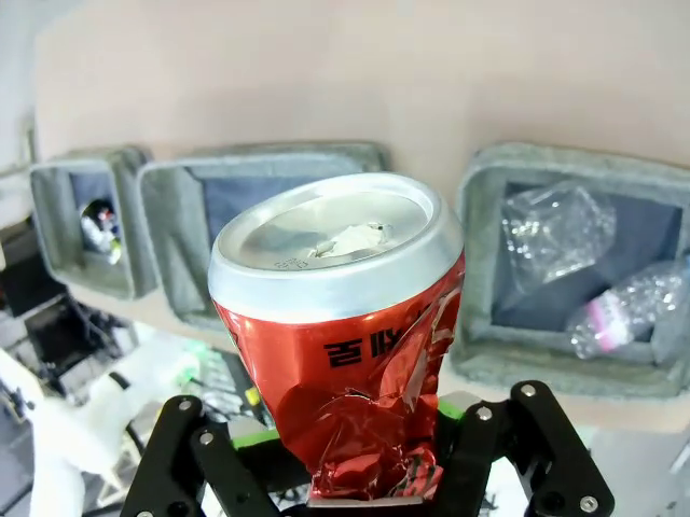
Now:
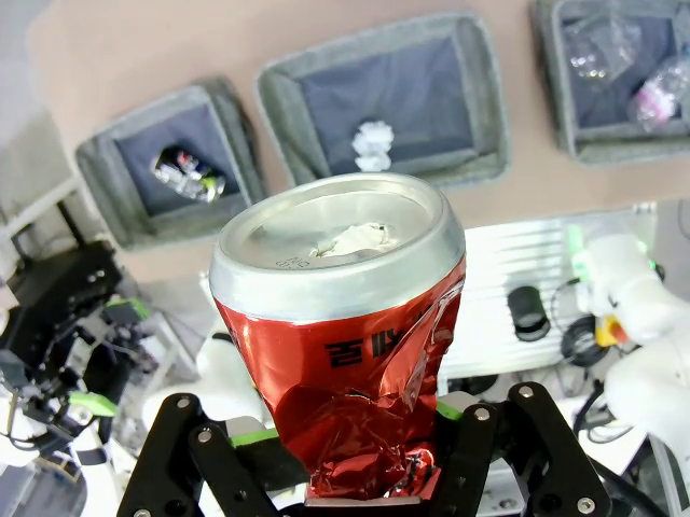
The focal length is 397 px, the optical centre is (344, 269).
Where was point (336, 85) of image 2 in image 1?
[232, 197]
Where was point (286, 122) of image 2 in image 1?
[180, 219]
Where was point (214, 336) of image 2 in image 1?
[109, 374]
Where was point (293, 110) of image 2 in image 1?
[190, 209]
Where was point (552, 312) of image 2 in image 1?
hidden
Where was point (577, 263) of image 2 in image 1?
hidden
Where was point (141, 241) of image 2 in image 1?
[69, 270]
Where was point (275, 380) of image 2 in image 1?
on the gripper
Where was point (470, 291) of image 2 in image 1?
hidden
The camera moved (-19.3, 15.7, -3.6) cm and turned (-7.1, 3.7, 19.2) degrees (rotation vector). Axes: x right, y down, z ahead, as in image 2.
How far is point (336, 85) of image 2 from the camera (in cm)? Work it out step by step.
Same point in image 1: (232, 197)
Lens distortion: too large to triangulate
Depth by eye ≈ 49.7 cm
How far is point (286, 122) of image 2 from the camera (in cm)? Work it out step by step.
Same point in image 1: (180, 219)
Lens distortion: too large to triangulate
Depth by eye ≈ 51.7 cm
